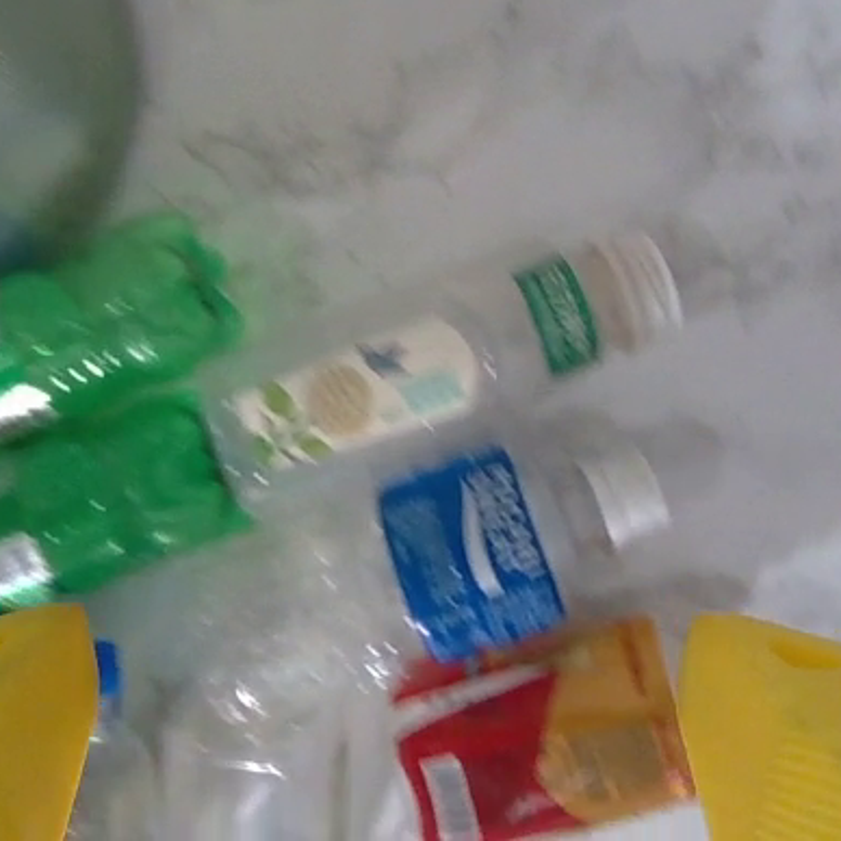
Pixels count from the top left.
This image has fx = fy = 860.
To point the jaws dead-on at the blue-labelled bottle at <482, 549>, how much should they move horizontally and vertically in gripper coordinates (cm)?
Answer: The alignment correction needed for the blue-labelled bottle at <482, 549> in the gripper's own frame is 3 centimeters to the right and 10 centimeters down.
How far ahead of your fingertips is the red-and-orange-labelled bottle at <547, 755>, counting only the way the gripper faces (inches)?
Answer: 4 inches along the approach axis.
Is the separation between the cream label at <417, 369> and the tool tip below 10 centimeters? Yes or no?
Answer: No.
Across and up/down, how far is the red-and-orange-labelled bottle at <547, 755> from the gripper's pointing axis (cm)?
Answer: You'd move 5 centimeters to the right and 16 centimeters down.
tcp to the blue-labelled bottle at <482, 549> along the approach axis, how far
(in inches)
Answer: 6 inches ahead.
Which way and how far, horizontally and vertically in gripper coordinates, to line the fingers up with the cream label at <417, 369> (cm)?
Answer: In the tool frame, pointing the fingers straight at the cream label at <417, 369> calls for a shift of 1 centimeter to the right and 5 centimeters down.
